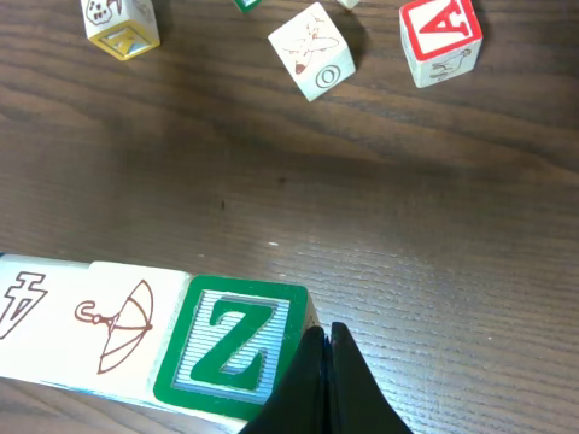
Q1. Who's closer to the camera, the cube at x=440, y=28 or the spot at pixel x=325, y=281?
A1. The cube at x=440, y=28 is nearer the lens.

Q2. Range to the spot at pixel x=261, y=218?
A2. Close to 218 millimeters.

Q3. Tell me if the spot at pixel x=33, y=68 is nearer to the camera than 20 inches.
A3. Yep.

